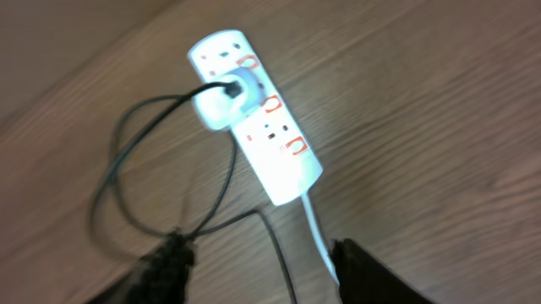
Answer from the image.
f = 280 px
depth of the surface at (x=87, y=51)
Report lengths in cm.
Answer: 36.8 cm
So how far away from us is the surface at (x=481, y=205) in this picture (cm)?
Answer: 29.3 cm
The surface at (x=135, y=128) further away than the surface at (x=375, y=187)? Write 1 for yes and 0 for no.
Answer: 1
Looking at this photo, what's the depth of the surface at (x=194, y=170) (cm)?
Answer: 34.4 cm
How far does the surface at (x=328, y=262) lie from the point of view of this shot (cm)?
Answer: 31.4 cm
